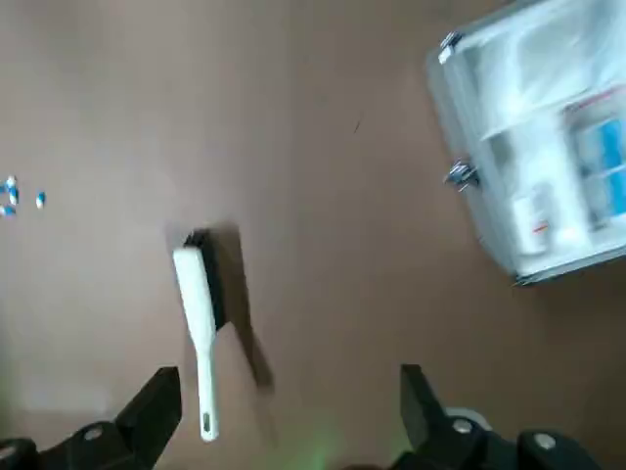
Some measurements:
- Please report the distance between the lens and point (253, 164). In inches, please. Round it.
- 19 inches
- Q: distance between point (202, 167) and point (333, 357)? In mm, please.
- 332 millimetres
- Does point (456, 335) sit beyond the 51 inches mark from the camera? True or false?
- false
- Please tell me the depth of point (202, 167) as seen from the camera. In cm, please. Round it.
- 50 centimetres
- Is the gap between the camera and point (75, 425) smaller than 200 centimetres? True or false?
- true
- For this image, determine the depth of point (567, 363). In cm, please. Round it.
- 53 centimetres
